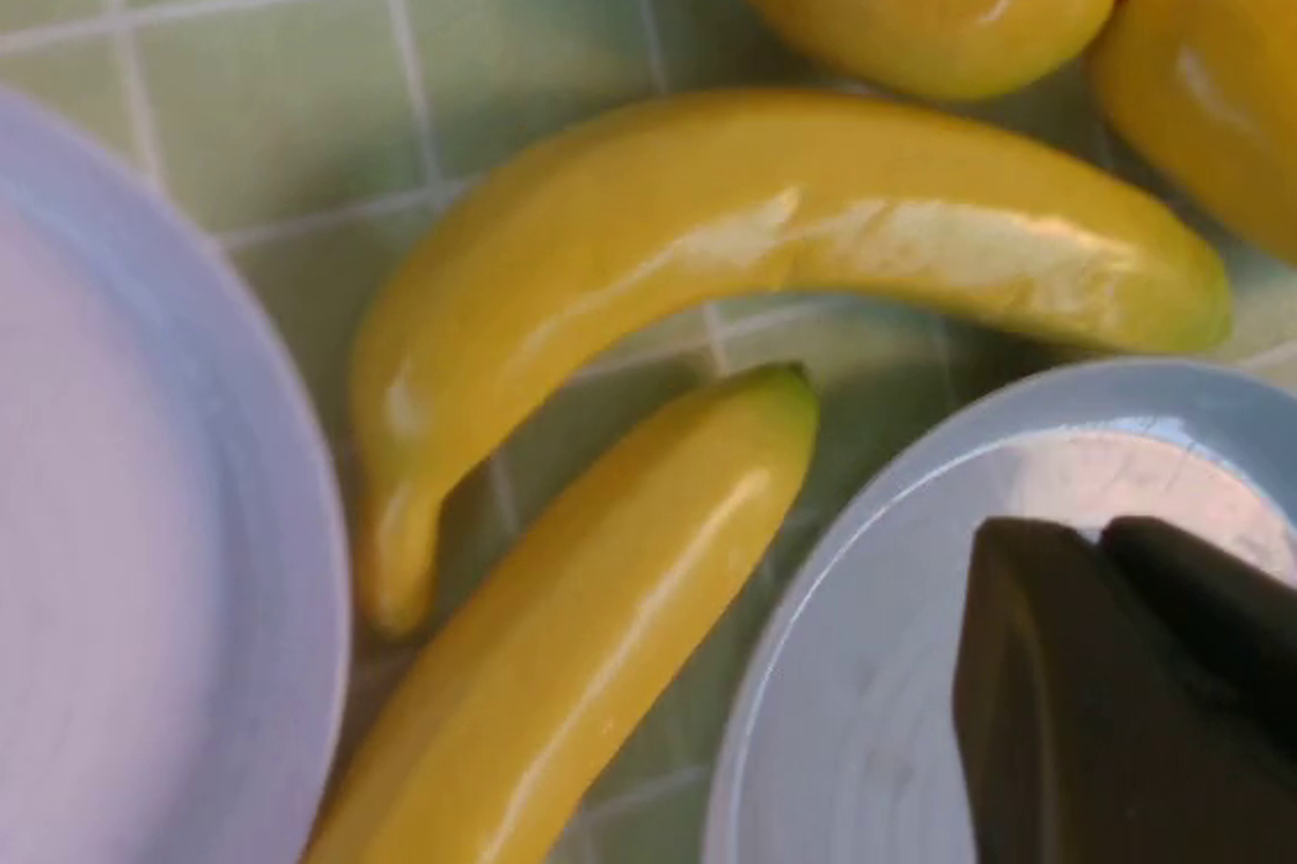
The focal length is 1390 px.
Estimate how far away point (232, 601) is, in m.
0.231
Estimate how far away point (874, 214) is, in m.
0.240
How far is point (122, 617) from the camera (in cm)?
23.2
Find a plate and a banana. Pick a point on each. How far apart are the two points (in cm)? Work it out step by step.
Plate: pixel (92, 576), depth ≈ 23.1 cm
Banana: pixel (521, 702), depth ≈ 21.9 cm
Gap across the image ≈ 7.3 cm
Depth gap = 23.1 - 21.9 = 1.2 cm
Straight-line distance = sqrt(gap across the image^2 + depth gap^2) = sqrt(7.3^2 + 1.2^2) = 7.4 cm
